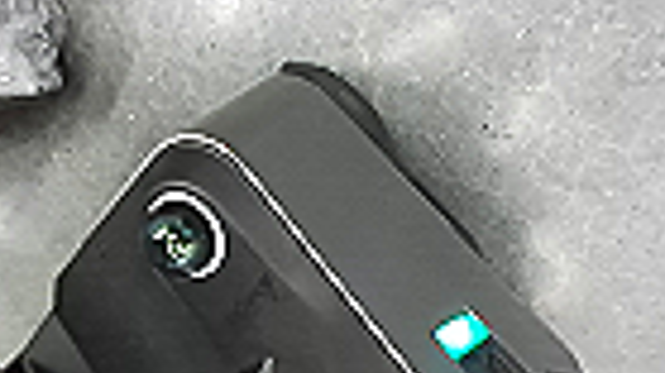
<question>Of point <294, 318> and point <198, 107>, which one is farther from the camera?</question>
<answer>Point <198, 107>.</answer>
<question>Determine the distance from point <279, 222> to the lit blue-green indicator at <461, 337>.</question>
<answer>Close to 123mm.</answer>
<question>Identify the one closer to the camera: point <605, 88> or the lit blue-green indicator at <461, 337>.</question>
<answer>The lit blue-green indicator at <461, 337> is in front.</answer>
<question>Give the 3D distance separating point <342, 74> and point <294, 318>.</question>
<answer>About 315mm.</answer>
<question>Tell me the distance from the camera to point <562, 2>.</question>
<answer>I'd say 381mm.</answer>
